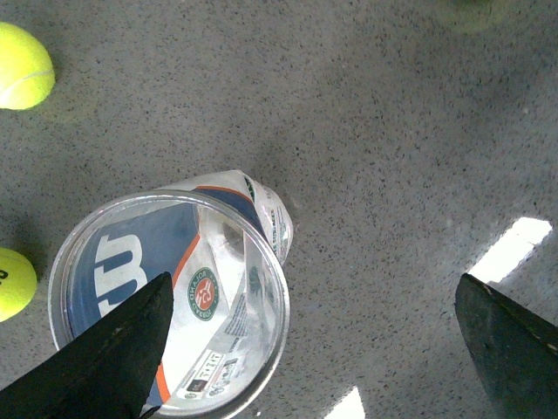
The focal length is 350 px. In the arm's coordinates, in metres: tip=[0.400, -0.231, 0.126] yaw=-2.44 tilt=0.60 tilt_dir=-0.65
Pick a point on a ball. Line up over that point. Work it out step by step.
Ball: at (26, 65)
Spot straight below the gripper: (319, 253)
Error right in the picture: about -0.241 m
Error up in the picture: about 0.149 m
Picture right, in the arm's axes = (cos(yaw), sin(yaw)) = (cos(-2.44), sin(-2.44)) = (-0.764, -0.645)
Picture up, in the arm's axes = (-sin(yaw), cos(yaw)) = (0.645, -0.764)
Move = error right * picture right + error up * picture up = -0.241 * (-0.764, -0.645) + 0.149 * (0.645, -0.764) = (0.280, 0.042) m
Target = tip + move = (0.400, -0.231) + (0.280, 0.042) = (0.680, -0.189) m
Length of the move = sqrt(0.280^2 + 0.042^2) = 0.283 m
Lined up already (within 0.02 m)? 0.283 >= 0.02, so no
